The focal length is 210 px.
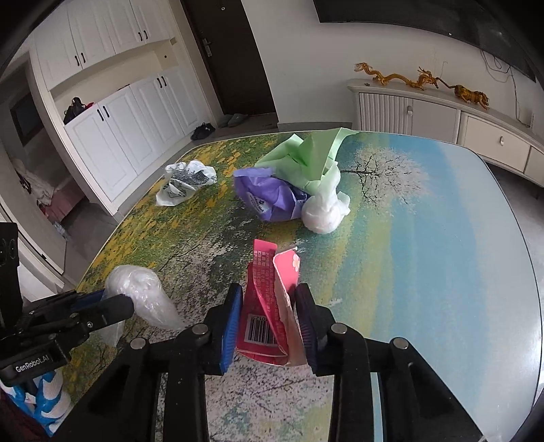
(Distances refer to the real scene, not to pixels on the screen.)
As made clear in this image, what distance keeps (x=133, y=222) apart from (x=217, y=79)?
7.841ft

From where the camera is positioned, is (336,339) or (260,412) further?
(260,412)

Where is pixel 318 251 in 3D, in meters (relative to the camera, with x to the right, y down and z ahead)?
(0.040, 0.011, 0.165)

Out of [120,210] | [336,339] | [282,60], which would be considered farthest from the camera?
[120,210]

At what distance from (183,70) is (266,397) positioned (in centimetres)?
262.3

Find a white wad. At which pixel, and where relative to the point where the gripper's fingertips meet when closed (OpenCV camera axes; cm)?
(325,210), offset (3.7, -5.4, 0.8)

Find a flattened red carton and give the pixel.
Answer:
(270,306)

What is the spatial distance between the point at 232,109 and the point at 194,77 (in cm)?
62.6

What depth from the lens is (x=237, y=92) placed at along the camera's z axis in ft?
6.29

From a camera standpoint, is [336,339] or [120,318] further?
[120,318]

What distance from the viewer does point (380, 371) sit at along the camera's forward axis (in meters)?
0.06

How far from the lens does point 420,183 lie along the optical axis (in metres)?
0.18

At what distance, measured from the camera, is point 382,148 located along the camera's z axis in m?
0.24

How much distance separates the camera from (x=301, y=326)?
0.313 feet

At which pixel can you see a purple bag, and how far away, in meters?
(272,197), 0.138 meters

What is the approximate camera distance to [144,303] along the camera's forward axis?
124mm

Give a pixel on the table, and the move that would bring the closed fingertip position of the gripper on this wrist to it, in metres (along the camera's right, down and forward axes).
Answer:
[442, 238], offset (0.150, -0.035, 0.006)

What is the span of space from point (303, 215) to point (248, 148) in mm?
239

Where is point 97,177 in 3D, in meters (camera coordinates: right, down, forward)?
(-1.400, -0.482, 1.231)

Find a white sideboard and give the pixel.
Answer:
[442, 115]

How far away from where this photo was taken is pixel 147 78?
132.1 cm

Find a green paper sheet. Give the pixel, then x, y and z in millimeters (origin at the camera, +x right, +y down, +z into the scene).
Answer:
(306,153), at (28, -61, 142)

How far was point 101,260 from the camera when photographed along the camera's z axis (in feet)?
0.83
